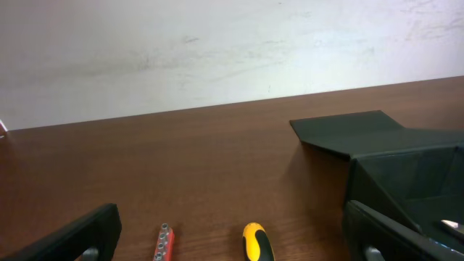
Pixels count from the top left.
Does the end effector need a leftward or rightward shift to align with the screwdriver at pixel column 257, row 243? right
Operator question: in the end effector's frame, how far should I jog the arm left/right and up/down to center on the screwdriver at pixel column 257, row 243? 2.5 cm right and 13.6 cm down
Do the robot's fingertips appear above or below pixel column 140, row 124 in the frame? below
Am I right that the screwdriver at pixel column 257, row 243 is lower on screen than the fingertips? yes
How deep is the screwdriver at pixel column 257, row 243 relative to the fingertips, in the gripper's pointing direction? ~9.3 cm
